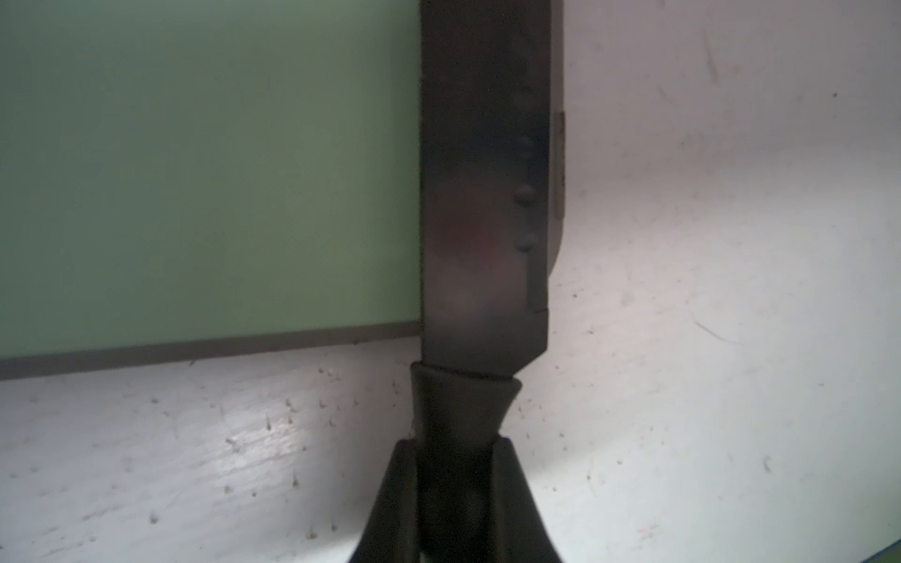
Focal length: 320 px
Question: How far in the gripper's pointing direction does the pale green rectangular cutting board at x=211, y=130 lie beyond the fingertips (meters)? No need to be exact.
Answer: 0.02

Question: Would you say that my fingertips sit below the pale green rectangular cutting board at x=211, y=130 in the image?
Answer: yes

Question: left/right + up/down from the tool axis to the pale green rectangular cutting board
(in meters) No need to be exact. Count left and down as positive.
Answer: [+0.06, -0.08]

